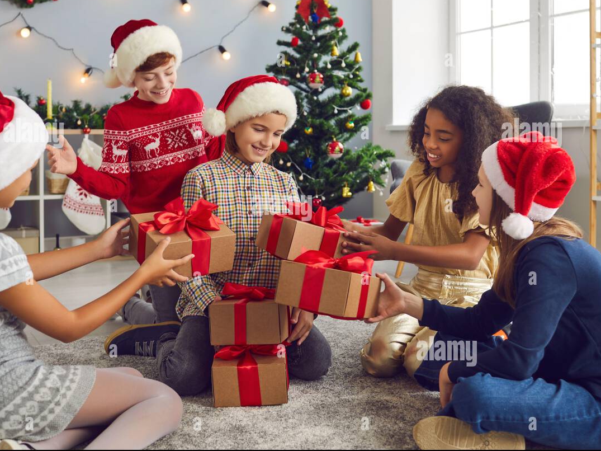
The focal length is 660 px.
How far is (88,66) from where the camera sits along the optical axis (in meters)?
4.48

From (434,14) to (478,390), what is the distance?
4.22m

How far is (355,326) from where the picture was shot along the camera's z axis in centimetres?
264

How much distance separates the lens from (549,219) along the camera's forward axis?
1.50 meters

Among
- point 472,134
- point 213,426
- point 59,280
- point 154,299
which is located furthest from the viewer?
point 59,280

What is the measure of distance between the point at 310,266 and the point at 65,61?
3.48m

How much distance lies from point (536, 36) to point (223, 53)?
2135 mm

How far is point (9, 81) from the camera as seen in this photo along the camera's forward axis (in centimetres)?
431

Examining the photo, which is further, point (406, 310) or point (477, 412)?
point (406, 310)

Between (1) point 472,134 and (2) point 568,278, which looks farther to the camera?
(1) point 472,134

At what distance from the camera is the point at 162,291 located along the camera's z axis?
2331 millimetres

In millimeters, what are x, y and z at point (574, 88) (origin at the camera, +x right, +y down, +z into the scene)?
(1626, -812, 4000)

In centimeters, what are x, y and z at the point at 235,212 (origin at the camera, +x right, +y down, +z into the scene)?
(-20, -4, 198)

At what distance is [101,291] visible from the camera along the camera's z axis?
3.35 meters

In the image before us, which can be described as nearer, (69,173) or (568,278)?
(568,278)

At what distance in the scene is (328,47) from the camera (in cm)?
382

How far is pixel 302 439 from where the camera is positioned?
157 centimetres

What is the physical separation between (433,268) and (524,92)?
8.69ft

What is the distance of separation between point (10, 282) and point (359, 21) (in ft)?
14.7

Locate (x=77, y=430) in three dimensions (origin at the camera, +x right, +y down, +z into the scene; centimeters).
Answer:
(-49, 45, 144)

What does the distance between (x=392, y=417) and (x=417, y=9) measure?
4016 millimetres

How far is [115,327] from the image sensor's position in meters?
2.70

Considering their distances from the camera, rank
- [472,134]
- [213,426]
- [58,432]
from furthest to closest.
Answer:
1. [472,134]
2. [213,426]
3. [58,432]
